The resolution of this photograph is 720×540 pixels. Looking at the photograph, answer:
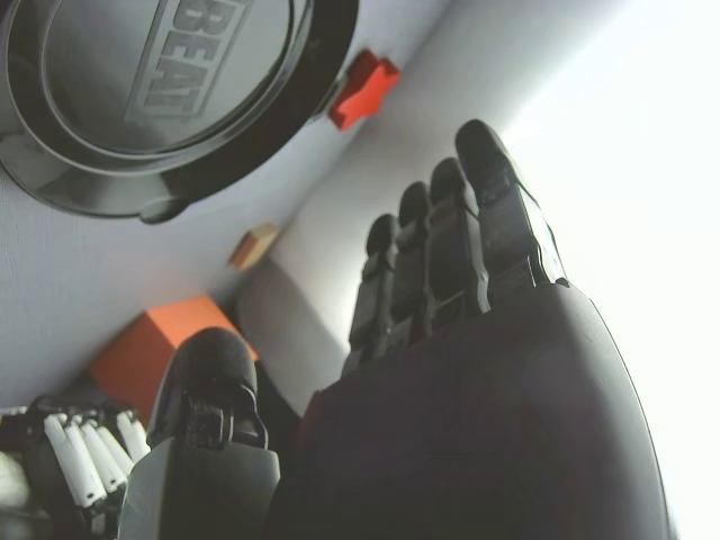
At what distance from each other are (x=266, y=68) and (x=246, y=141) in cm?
4.4

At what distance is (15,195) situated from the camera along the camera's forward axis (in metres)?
0.154

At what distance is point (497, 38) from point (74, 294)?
350mm

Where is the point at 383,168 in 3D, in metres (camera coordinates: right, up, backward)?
(-0.002, 0.119, -0.370)

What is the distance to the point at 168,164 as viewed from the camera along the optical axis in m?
0.194

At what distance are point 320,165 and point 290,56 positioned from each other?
0.165 metres

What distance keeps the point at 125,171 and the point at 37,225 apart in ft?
0.170

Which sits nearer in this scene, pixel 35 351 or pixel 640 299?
pixel 35 351

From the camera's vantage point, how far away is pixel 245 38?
0.164 meters

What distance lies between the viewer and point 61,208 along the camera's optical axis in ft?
0.472

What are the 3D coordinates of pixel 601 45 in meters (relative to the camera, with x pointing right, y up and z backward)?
(0.152, 0.170, -0.257)

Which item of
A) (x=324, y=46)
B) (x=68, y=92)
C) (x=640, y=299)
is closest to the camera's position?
(x=68, y=92)

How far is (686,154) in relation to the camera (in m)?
0.277

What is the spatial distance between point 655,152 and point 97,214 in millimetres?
366

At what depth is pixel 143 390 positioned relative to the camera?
35.9 centimetres

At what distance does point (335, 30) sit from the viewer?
0.181m

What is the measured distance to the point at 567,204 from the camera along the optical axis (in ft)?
1.080

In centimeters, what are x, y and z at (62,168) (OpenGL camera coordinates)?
(-12.8, 4.7, -14.5)

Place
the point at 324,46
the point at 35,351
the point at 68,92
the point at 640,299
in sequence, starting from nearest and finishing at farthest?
the point at 68,92, the point at 324,46, the point at 35,351, the point at 640,299

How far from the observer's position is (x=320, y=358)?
50.8 cm

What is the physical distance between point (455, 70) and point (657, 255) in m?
0.236

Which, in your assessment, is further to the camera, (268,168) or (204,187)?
(268,168)

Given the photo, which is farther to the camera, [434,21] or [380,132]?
[380,132]
